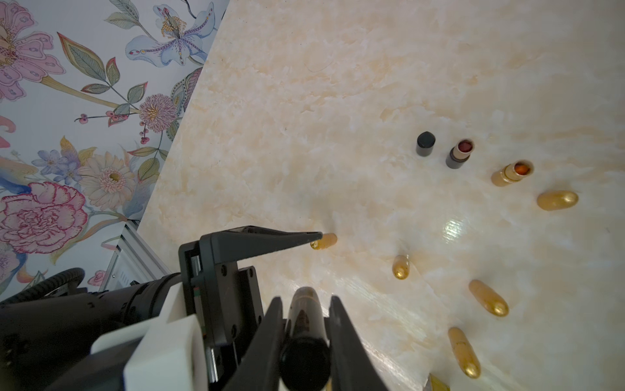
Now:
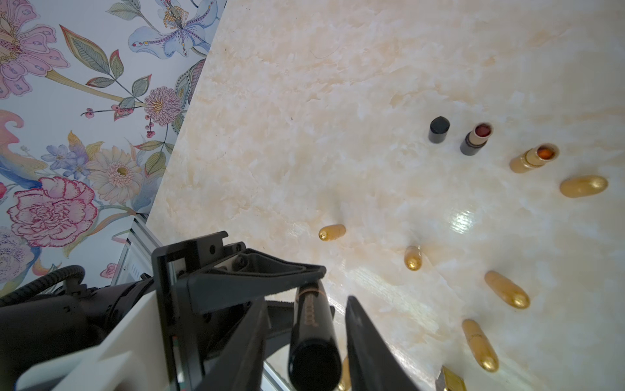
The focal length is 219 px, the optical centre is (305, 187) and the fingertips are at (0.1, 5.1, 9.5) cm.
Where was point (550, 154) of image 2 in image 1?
[526, 170]
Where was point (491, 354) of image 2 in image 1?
[474, 360]
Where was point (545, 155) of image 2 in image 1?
[521, 171]
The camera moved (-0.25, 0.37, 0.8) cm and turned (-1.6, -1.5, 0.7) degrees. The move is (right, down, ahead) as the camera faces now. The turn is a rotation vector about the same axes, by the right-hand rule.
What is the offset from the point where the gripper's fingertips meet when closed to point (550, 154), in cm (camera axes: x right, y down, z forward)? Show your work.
Match in image 1: (526, 170)
Lens distortion: small
With the camera's turn undone = (526, 170) rotated by (1.6, 1.5, -0.7) degrees = (538, 160)
Disparity in x = 538 − 550 = -12 px
Pixels from centre = 538 − 305 = 233 px
Depth = (focal length × move right − pixels from centre × move ahead) ÷ disparity = (219 × (-0.25) − 233 × 0.8) ÷ (-12) = (-54.75 − 186.4) ÷ (-12) = -241.15 ÷ (-12) = 20.1 cm
Right of the camera ≈ 22.7 cm
Down from the camera ≈ -2.8 cm
From the fingertips = (right, down, depth) − fingertips = (22.7, -2.8, 20.1) − (0.1, 5.1, 9.5) = (22.6, -7.9, 10.6) cm
Between the fingers? no
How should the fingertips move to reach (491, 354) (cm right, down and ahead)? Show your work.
Match in image 1: (474, 360)
Lens distortion: small
With the camera's turn undone = (474, 360) rotated by (1.6, 1.5, -0.7) degrees = (482, 352)
Disparity in x = 482 − 491 = -9 px, too small to triangulate
Depth ≈ 20.1 cm
Right of the camera ≈ 17.2 cm
Down from the camera ≈ 14.3 cm
From the fingertips = (right, down, depth) − fingertips = (17.2, 14.3, 20.1) − (0.1, 5.1, 9.5) = (17.1, 9.2, 10.6) cm
Between the fingers? no
